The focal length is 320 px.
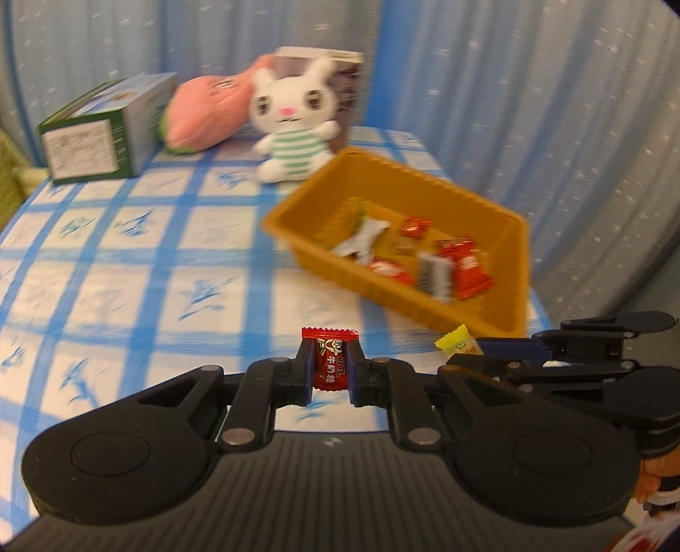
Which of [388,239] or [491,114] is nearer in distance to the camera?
[388,239]

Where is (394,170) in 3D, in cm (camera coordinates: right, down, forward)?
(8.4, -13.3, 41.0)

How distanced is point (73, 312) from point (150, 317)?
10.5cm

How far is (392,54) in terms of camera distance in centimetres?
58.5

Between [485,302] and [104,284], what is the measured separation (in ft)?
1.469

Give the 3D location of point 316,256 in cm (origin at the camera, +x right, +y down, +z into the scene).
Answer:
(-1.4, -1.2, 28.3)

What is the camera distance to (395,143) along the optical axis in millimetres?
632

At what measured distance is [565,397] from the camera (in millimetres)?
98

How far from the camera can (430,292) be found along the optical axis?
32.2 cm

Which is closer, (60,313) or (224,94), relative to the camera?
(60,313)

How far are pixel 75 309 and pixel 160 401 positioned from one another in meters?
0.310

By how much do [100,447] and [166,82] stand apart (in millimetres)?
671

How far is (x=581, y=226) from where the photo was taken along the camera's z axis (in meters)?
0.800

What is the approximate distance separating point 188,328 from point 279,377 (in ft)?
0.745

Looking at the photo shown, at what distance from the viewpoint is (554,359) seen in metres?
0.155

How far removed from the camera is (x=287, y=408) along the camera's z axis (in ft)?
0.811

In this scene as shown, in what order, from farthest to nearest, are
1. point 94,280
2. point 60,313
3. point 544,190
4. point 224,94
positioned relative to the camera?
point 544,190 > point 224,94 > point 94,280 > point 60,313

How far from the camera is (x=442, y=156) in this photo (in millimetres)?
711

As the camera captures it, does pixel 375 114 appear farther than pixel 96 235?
Yes

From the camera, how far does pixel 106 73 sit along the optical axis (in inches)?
23.60

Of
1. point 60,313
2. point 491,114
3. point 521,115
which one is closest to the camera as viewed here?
point 60,313

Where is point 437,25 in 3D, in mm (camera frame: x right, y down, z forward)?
(229, -528, 509)

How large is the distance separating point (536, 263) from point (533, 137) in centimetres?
50.3
